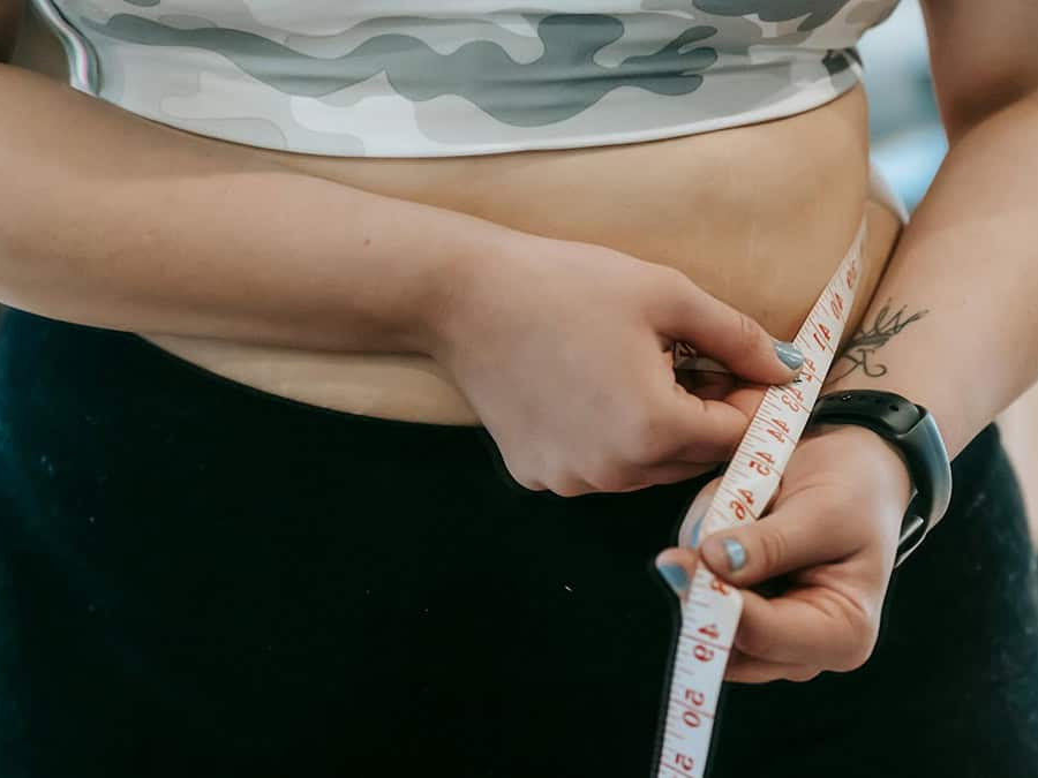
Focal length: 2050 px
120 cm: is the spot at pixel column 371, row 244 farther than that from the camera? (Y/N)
N
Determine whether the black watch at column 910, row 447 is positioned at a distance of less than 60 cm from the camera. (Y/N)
N
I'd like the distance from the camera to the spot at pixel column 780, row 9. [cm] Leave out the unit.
79.4
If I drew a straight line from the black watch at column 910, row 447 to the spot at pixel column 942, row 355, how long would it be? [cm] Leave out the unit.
5.9
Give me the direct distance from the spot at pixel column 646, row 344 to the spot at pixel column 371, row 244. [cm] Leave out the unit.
10.7
